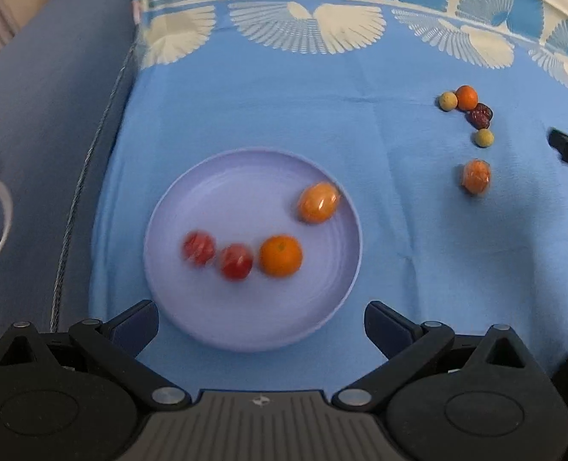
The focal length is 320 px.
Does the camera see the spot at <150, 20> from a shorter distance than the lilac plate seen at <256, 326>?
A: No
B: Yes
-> A
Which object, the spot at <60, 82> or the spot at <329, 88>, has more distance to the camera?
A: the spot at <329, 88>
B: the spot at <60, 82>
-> A
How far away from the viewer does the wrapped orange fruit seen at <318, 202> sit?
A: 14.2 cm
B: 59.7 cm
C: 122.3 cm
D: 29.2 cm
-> D
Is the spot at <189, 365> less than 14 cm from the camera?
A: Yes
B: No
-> B
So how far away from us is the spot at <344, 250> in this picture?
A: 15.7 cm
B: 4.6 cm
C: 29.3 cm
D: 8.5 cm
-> C
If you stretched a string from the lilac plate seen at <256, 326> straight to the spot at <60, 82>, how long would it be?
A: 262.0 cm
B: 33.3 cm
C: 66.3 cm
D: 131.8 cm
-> B
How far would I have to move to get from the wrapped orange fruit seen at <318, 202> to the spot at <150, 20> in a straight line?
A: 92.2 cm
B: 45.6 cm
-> B
